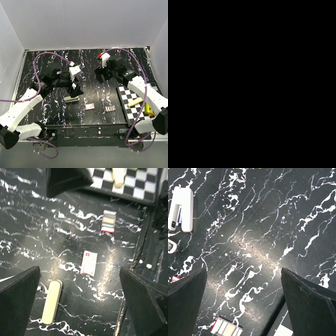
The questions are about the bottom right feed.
**How far does the dark channel at column 182, row 209 lie from the point of view of this shot (centimetres)? Round it. Digits only.**
31

**For this image, determine the depth of point column 187, row 320. Answer in centimetres. Round it. Digits only.**
10

**Q: distance between the dark channel at column 182, row 209 and point column 177, row 198 (centimetres)? Round it. Digits only.**
3

**Point column 319, row 269 is how far from the camera (centimetres)? Round it. Digits only.**
36

**the camera and point column 200, row 267 more than 19 cm apart? Answer yes or no.**
yes

**I'd like to know the distance between point column 193, row 323 and point column 189, row 322. Answer in centimetres. Round it. Digits only.**
1

**What's the camera depth reading for point column 175, row 286 (centimetres)? Round it. Digits only.**
9

**distance camera point column 189, row 322
Answer in centimetres. Round it. Digits only.**
10

